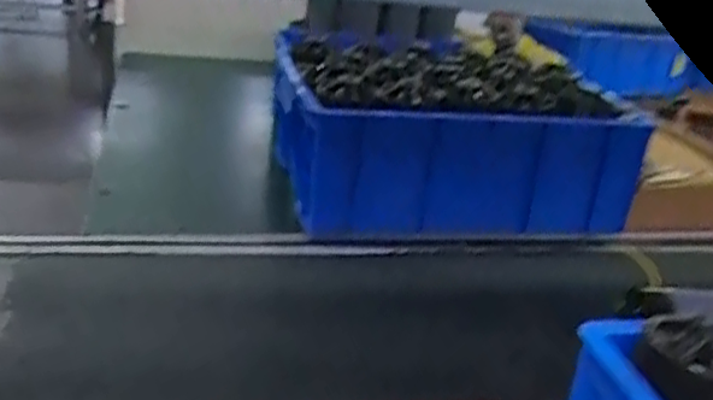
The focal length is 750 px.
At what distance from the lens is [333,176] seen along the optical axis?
1.096m

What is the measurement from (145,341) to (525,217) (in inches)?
23.49

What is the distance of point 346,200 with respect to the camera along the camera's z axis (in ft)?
3.698

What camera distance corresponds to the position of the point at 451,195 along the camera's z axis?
113.6 centimetres

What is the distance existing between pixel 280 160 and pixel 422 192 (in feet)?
1.138

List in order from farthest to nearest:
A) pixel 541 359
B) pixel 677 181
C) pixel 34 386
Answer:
pixel 677 181, pixel 541 359, pixel 34 386

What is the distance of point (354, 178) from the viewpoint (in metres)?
1.106

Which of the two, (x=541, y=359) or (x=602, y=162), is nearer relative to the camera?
(x=541, y=359)

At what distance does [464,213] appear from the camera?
1.147 metres

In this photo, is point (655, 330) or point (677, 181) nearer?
point (655, 330)

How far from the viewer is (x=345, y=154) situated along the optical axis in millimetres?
1079

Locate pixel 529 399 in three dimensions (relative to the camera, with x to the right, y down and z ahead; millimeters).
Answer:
(202, 233, 880)

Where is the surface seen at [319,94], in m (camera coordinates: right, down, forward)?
(-0.054, -0.154, 1.098)

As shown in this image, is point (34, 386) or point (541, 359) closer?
point (34, 386)

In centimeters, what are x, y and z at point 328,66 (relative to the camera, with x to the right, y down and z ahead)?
(-4.4, -20.7, 117.3)

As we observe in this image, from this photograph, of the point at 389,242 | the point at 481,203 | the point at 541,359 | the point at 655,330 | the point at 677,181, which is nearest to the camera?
the point at 655,330

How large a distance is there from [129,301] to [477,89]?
22.57 inches

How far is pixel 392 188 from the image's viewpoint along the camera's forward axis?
1.129 meters

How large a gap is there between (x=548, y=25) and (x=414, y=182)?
136.1cm

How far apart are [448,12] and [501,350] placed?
1348 mm

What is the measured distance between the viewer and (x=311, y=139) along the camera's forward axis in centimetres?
109.3

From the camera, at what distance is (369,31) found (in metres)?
1.823

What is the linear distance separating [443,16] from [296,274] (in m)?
1.299
